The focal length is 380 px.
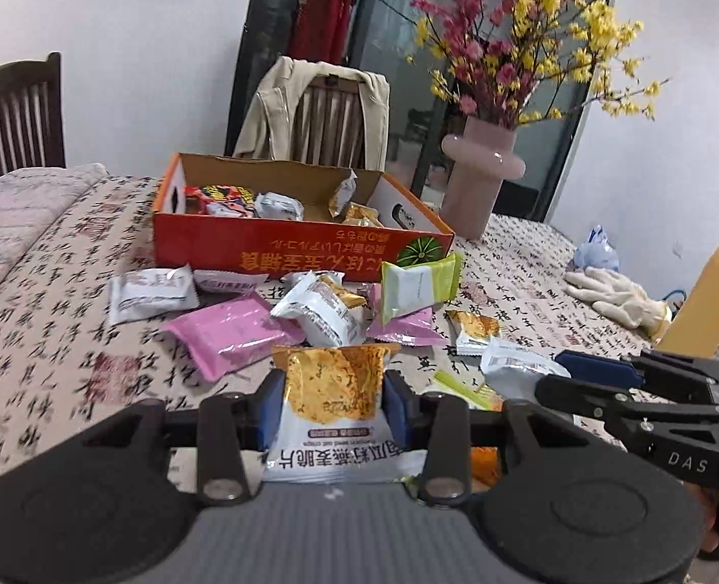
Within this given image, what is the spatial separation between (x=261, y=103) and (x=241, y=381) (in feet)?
3.529

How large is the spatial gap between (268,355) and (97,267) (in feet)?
0.698

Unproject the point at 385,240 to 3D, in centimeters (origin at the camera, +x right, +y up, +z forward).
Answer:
(2.7, 5.4, 39.7)

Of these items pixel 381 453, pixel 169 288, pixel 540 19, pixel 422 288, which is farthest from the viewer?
pixel 540 19

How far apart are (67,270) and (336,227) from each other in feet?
0.936

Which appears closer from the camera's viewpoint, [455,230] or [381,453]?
[381,453]

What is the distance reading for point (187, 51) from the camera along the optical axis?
1.362m

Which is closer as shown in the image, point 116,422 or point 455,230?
point 116,422

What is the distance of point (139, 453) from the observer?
0.065 meters

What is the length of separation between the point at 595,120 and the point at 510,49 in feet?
8.129

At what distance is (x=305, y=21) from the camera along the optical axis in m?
1.132

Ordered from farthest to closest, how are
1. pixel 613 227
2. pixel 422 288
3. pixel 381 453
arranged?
1. pixel 613 227
2. pixel 422 288
3. pixel 381 453

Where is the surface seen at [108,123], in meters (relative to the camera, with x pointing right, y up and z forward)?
(-1.172, 0.798, 1.369)

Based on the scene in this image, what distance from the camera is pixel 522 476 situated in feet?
0.199

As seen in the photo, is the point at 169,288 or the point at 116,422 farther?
the point at 169,288

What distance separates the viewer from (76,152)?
136.0 centimetres

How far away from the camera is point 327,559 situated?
0.145ft

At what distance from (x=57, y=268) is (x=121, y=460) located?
1.190 feet

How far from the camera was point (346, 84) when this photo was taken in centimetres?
119.1

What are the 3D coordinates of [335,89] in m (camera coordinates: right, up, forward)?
(-0.076, 0.706, 1.192)

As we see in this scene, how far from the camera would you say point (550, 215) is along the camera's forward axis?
2631mm

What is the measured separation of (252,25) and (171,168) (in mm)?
1535

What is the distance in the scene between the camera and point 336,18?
3.714ft
